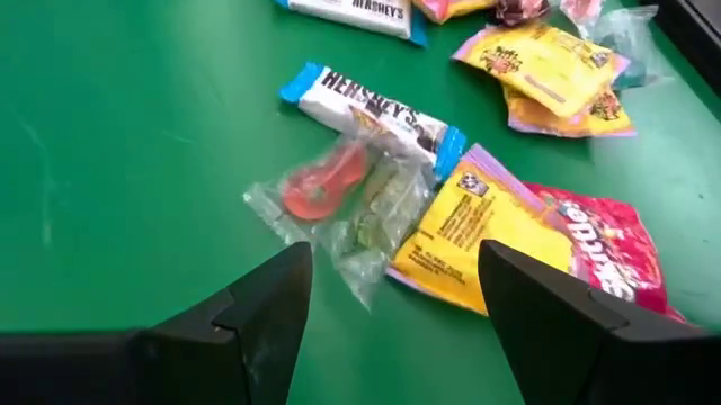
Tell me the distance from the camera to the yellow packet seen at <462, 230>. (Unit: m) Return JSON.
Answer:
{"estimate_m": 0.152}
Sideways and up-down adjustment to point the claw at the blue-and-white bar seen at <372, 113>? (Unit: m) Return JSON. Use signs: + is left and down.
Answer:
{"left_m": 0.004, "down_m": -0.033}
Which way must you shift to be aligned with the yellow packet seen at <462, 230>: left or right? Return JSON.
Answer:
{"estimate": "right"}
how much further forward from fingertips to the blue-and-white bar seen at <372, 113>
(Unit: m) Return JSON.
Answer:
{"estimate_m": 0.088}
